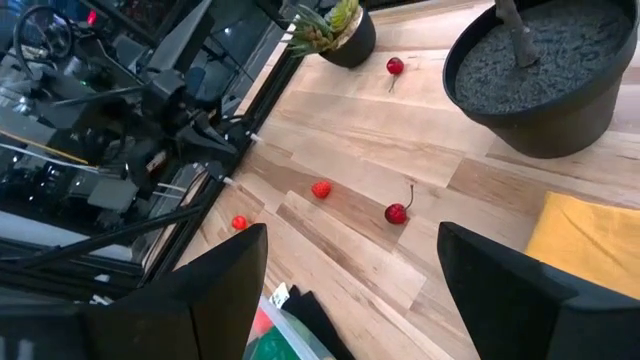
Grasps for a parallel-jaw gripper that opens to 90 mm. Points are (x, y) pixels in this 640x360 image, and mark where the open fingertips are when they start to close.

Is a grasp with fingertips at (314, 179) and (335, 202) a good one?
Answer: Yes

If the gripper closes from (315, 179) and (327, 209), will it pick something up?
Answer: Yes

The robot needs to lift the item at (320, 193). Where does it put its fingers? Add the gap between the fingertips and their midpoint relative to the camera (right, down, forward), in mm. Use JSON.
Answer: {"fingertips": [[306, 206], [342, 175]], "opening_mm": 70, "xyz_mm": [-4, 14, 451]}

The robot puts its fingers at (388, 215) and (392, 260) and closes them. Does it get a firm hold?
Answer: No

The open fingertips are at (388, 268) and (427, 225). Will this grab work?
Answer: No

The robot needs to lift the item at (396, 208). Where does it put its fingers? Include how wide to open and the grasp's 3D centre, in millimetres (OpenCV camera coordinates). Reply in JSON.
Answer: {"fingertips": [[396, 200], [398, 233]], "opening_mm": 39, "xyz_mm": [76, 39, 351]}

